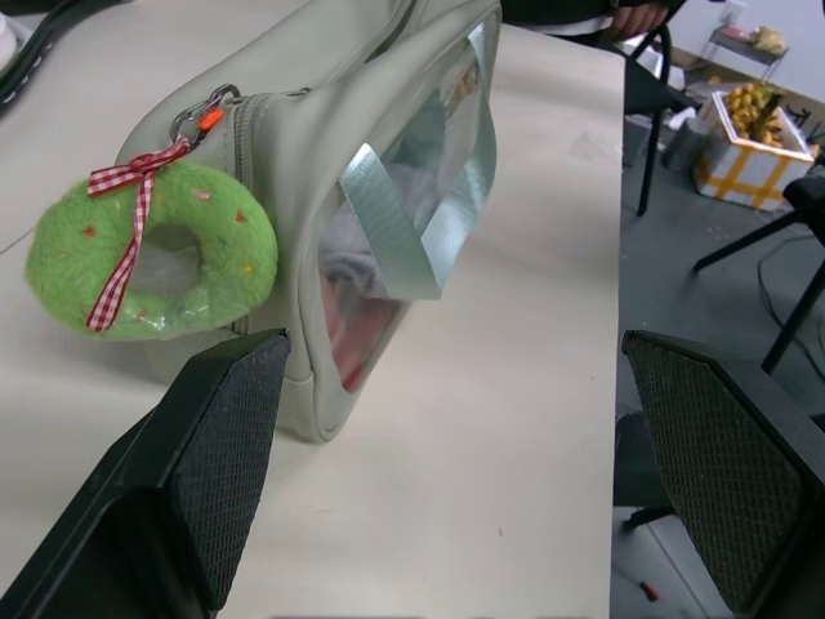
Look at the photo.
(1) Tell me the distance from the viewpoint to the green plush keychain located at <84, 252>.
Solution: It's 5.9 inches away.
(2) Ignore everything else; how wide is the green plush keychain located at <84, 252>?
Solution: I'd say 2.8 inches.
